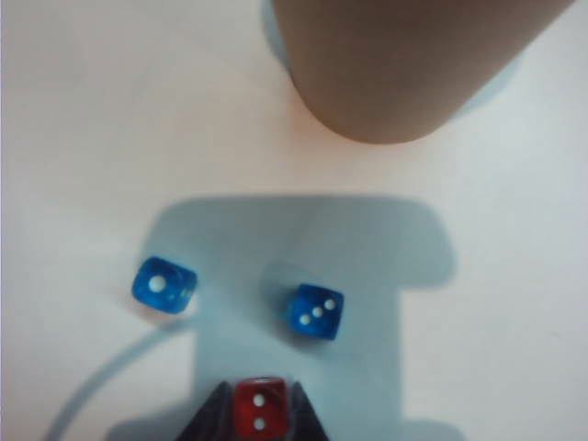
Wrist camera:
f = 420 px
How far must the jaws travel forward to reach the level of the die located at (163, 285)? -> 1.6 cm
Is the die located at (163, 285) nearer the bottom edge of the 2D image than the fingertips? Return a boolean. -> false
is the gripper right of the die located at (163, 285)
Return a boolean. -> true
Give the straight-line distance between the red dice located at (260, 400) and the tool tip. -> 0.6 cm
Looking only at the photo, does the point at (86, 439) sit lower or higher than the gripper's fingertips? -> lower
